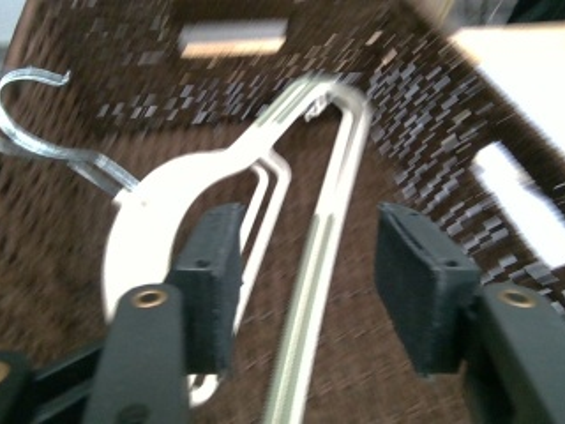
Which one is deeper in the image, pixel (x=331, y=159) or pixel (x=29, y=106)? pixel (x=331, y=159)
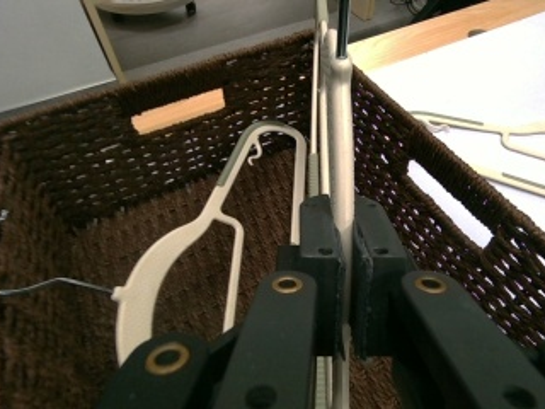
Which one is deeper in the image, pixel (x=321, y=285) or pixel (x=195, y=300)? pixel (x=195, y=300)
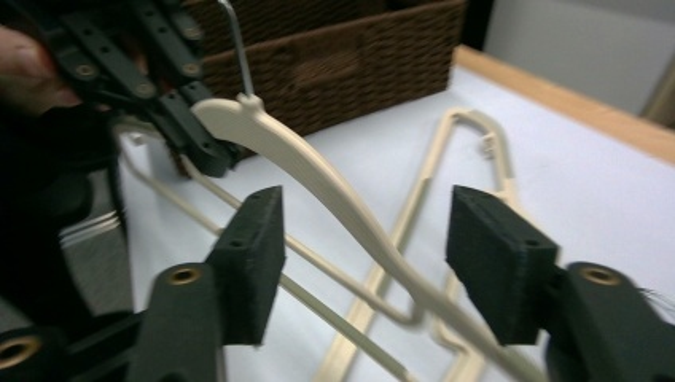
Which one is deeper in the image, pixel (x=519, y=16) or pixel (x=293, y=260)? pixel (x=519, y=16)
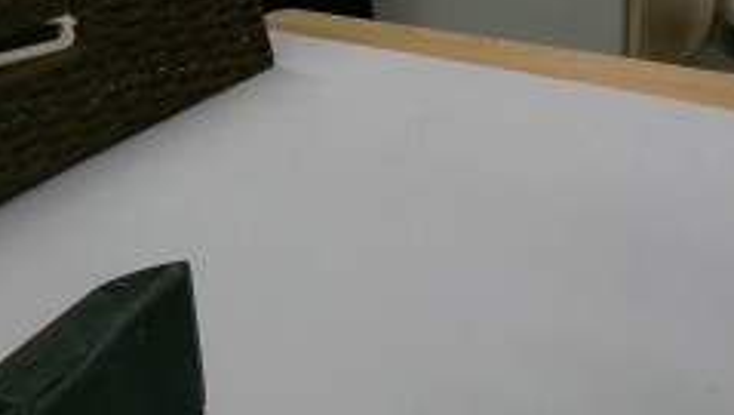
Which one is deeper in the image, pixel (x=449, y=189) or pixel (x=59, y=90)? pixel (x=59, y=90)
